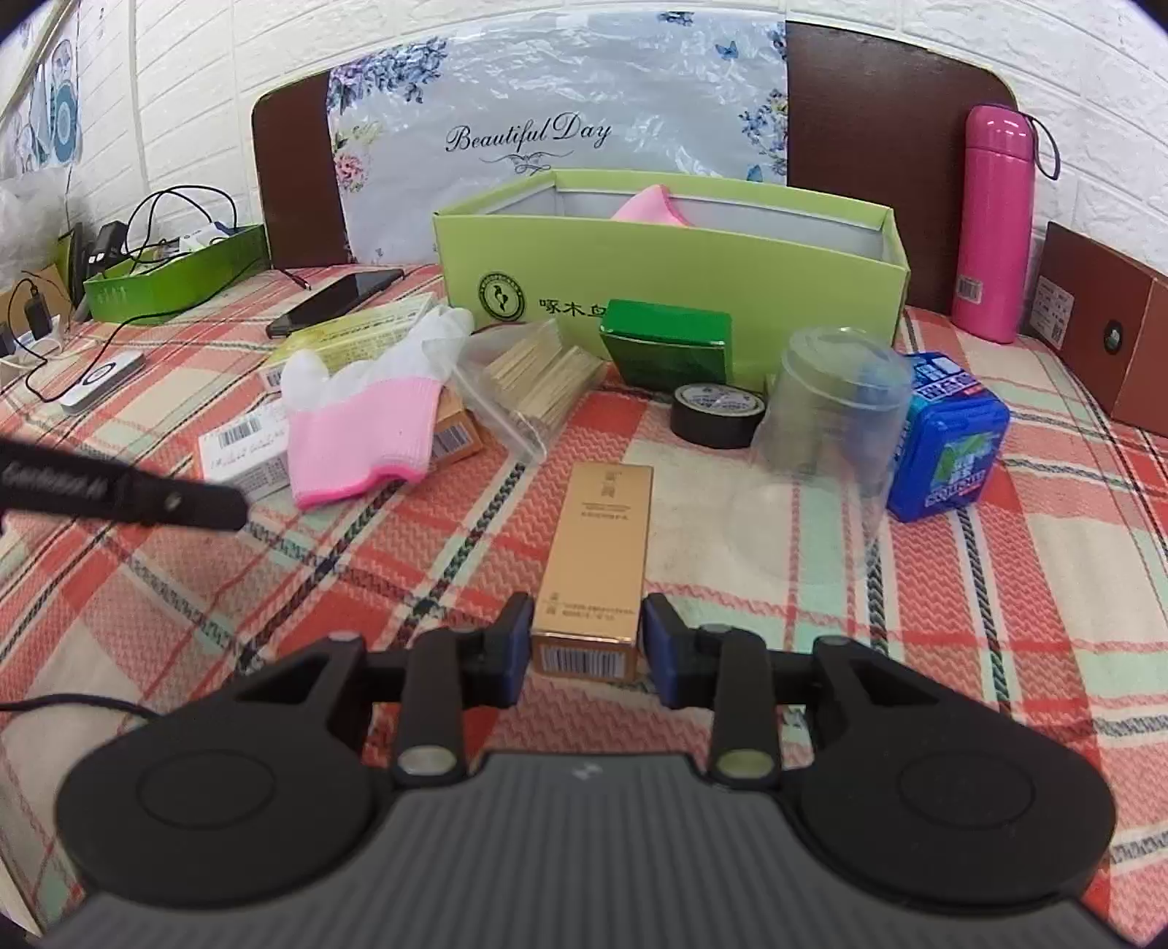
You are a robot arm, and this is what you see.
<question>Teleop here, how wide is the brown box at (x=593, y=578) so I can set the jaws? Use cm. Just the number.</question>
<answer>2.5</answer>
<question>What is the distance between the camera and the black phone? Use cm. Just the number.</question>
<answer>45.0</answer>
